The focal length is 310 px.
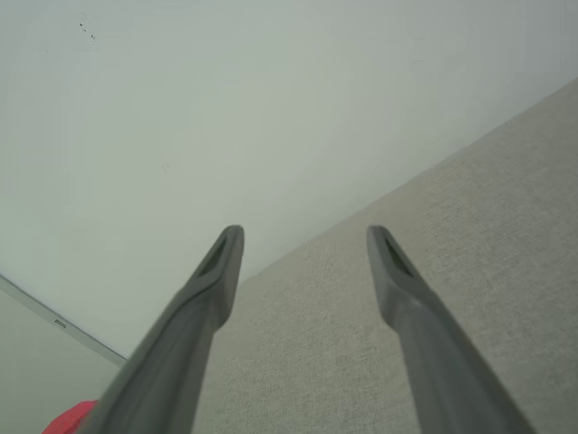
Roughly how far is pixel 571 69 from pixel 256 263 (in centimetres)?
70.8

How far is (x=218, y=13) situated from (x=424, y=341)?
1.954ft

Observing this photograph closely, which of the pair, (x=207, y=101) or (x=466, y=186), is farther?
(x=207, y=101)

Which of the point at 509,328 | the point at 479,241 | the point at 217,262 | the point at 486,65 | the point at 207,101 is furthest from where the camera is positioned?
the point at 207,101

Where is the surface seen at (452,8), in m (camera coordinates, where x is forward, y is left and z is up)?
(0.454, -0.251, 0.322)

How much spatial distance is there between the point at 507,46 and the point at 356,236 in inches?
15.67

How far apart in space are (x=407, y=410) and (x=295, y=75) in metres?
0.512

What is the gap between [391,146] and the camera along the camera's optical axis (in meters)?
0.571

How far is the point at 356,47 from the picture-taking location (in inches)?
19.80

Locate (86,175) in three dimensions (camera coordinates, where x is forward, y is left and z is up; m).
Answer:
(0.708, 0.459, 0.095)

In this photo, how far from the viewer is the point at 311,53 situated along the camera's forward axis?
0.518m

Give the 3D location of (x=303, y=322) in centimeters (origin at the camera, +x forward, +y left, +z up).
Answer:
(34.3, -1.6, -11.7)

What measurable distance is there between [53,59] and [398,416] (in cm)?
78.8

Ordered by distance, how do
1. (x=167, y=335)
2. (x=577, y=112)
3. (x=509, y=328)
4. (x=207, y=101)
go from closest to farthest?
(x=167, y=335), (x=509, y=328), (x=577, y=112), (x=207, y=101)

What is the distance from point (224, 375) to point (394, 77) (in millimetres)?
519

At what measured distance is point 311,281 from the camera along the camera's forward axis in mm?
393

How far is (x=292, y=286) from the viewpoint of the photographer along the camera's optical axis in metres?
0.422

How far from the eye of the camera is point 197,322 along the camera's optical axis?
74 millimetres

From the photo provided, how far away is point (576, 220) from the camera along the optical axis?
212 mm

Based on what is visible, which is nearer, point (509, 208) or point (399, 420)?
point (399, 420)

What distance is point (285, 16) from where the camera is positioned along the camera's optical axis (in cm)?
49.8

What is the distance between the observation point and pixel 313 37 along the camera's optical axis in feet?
1.661
